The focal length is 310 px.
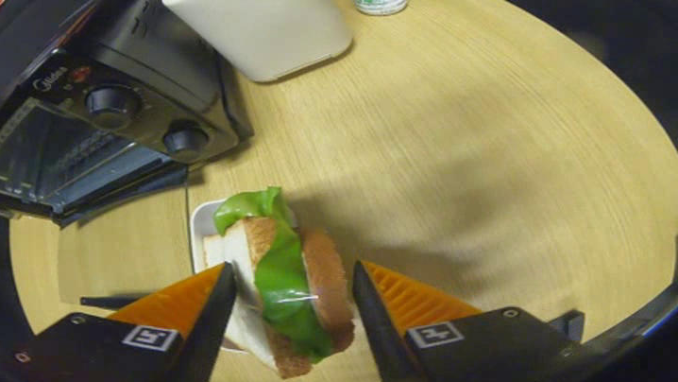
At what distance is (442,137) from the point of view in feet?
0.794

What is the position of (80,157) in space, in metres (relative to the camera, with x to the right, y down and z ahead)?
(-0.339, -0.043, 0.304)

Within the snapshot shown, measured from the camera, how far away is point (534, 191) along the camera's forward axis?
212 mm

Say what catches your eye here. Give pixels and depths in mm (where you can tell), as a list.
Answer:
- round wooden table (484,124): 236 mm
- small white dish (204,228)
- sandwich (285,280)

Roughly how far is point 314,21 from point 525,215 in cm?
25.7

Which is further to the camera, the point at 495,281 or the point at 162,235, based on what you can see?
the point at 162,235

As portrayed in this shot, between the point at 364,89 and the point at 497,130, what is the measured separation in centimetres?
12.9

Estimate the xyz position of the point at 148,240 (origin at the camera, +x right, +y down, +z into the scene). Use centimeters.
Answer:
(-20.1, 6.7, 28.5)

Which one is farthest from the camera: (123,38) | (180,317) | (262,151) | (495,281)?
(262,151)

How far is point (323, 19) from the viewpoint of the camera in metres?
0.238

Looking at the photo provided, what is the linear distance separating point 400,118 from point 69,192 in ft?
1.381

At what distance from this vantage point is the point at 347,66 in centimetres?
28.8

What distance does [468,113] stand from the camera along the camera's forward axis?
0.241 m

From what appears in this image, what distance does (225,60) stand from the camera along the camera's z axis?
29.8 centimetres

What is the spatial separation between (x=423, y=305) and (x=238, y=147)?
0.806 ft

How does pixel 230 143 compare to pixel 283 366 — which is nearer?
pixel 283 366

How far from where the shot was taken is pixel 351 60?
11.42 inches

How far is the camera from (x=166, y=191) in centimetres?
29.8
